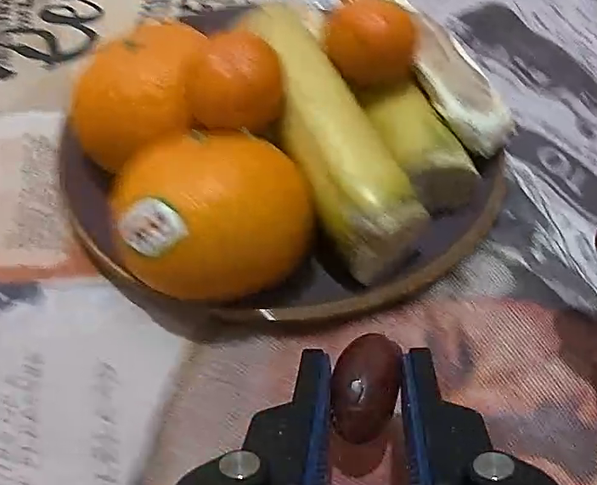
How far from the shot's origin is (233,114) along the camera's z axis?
0.161 meters

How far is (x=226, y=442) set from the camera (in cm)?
14.4

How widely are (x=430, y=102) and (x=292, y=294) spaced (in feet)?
0.310

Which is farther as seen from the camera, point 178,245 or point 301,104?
point 301,104

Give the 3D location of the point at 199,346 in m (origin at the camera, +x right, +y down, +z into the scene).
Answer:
(-0.032, 0.034, 0.166)

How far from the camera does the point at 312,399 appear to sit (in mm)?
99

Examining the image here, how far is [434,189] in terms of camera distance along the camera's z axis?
188 mm

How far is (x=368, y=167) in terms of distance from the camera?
164 mm

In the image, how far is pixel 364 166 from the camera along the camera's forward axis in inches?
6.46

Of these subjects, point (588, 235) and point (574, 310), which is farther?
point (588, 235)

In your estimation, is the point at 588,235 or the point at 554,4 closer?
the point at 588,235

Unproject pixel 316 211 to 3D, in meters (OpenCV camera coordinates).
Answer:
(0.006, -0.010, 0.168)

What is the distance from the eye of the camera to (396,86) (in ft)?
0.656

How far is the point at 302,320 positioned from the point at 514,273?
3.13 inches

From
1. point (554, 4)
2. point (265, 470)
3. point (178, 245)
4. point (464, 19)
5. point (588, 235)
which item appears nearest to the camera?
point (265, 470)

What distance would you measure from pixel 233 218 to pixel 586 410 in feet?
0.412

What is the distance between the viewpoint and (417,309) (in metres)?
0.175

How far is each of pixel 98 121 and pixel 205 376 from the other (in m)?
0.094

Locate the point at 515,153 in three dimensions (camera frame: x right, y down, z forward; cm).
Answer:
(9.9, -4.1, 22.2)

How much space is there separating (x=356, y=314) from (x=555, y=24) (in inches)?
11.15

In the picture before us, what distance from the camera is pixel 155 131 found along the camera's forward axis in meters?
0.167

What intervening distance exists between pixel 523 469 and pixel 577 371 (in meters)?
0.101

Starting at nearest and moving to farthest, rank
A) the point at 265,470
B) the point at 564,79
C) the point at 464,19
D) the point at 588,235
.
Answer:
1. the point at 265,470
2. the point at 588,235
3. the point at 564,79
4. the point at 464,19
